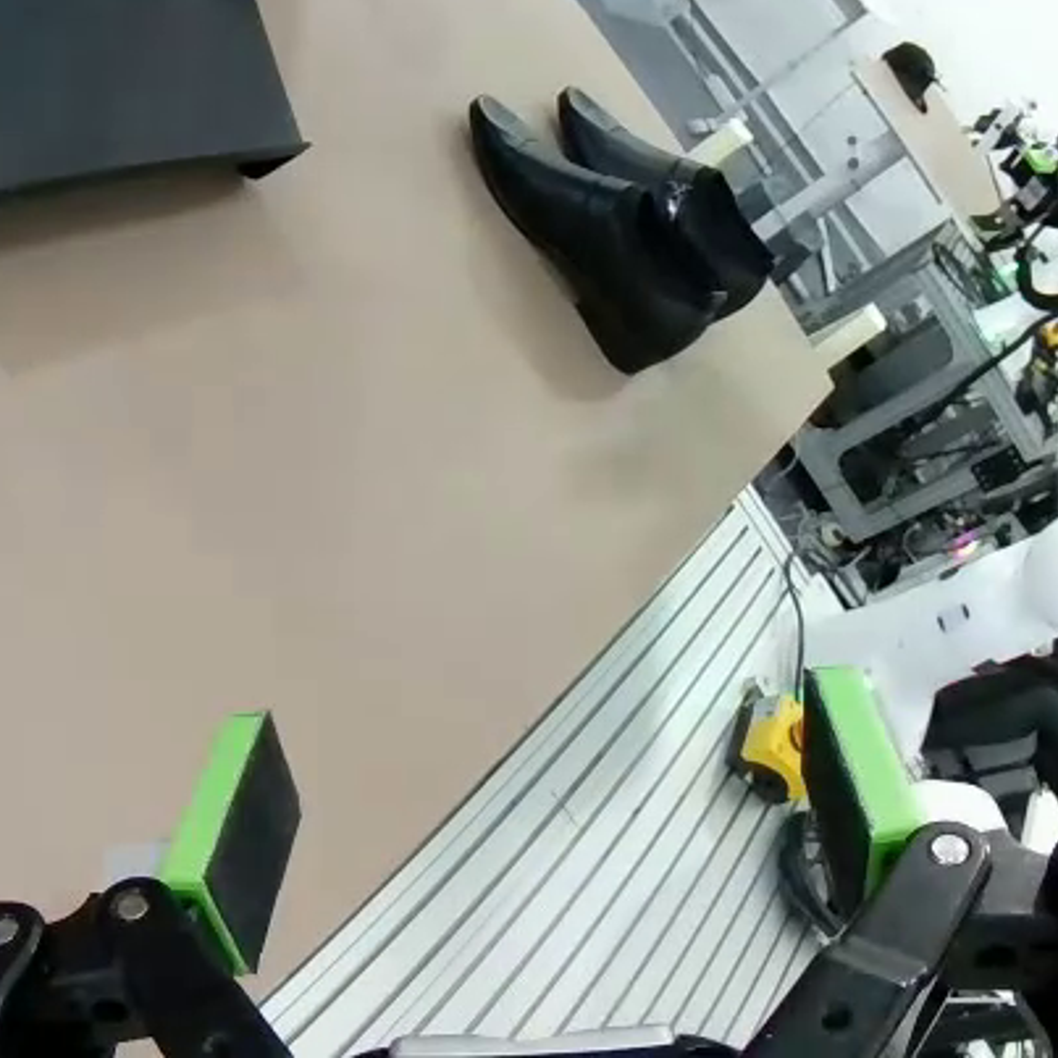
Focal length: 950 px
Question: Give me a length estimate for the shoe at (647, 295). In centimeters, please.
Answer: I make the shoe at (647, 295) about 23.7 centimeters.

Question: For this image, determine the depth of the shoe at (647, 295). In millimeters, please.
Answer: That's 739 millimeters.

